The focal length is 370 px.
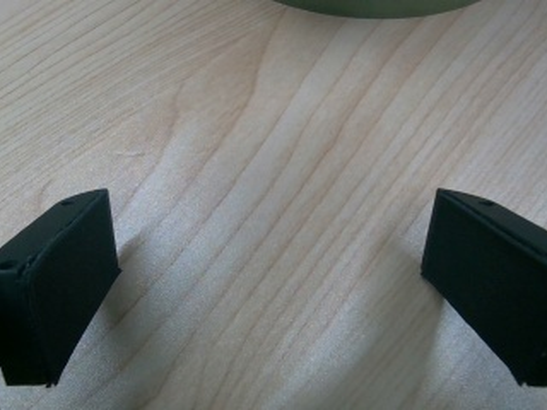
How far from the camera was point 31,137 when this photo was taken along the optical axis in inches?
4.43

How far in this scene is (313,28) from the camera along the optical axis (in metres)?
0.14

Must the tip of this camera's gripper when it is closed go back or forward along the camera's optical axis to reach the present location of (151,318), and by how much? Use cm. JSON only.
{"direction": "back", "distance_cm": 2.1}

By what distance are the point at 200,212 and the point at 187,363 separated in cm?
4.0

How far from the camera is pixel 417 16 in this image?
14.8cm

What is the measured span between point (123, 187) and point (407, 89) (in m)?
0.10

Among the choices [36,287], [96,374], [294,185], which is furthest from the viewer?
[294,185]

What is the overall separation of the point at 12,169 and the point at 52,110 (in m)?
0.02

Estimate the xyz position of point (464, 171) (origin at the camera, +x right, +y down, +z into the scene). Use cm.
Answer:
(5.8, -1.0, 11.9)

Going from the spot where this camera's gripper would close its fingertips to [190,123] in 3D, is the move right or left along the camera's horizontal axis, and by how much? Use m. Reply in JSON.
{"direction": "left", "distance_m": 0.026}

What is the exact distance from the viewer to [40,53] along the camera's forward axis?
128mm

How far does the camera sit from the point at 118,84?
0.12 meters

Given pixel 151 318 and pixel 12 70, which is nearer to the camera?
pixel 151 318

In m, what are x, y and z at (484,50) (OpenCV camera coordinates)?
(0.077, -0.057, 0.143)

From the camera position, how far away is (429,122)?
127 millimetres

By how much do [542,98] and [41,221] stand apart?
15.7cm

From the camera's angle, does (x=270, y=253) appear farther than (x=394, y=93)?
No

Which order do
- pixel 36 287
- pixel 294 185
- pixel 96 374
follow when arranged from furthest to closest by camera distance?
pixel 294 185 > pixel 96 374 > pixel 36 287

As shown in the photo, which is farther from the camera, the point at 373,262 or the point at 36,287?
the point at 373,262

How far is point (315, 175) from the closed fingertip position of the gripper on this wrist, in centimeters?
2.1

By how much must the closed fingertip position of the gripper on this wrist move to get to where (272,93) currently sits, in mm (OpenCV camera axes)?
(1, -46, 13)

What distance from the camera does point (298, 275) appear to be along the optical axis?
0.331 feet

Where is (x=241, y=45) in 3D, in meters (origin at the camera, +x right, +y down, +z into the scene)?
(-0.012, -0.059, 0.136)

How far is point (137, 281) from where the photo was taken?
96mm

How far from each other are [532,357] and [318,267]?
4.8cm

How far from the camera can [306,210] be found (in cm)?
10.9

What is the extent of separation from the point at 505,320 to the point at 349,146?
6.4 cm
